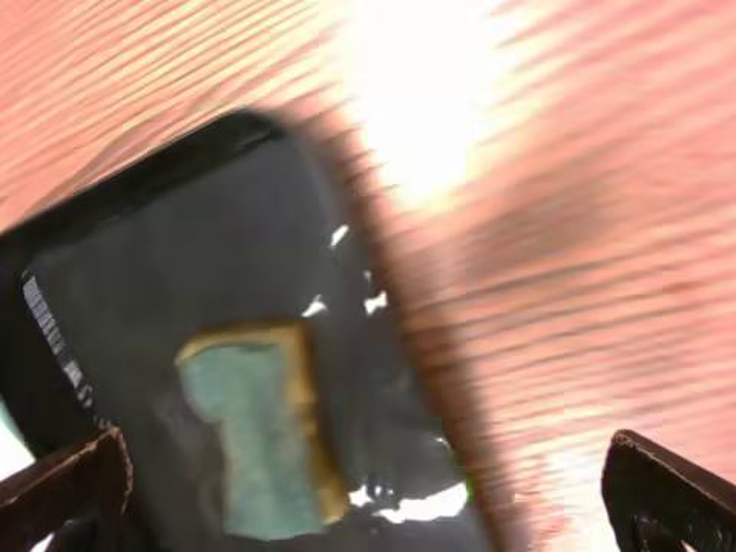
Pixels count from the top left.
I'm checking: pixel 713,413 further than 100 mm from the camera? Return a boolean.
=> True
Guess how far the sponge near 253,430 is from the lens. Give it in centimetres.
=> About 21.3 cm
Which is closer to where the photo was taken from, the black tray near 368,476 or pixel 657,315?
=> Pixel 657,315
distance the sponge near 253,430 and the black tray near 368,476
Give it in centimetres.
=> About 6.1 cm
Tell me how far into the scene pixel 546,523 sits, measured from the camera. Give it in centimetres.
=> About 22.8 cm
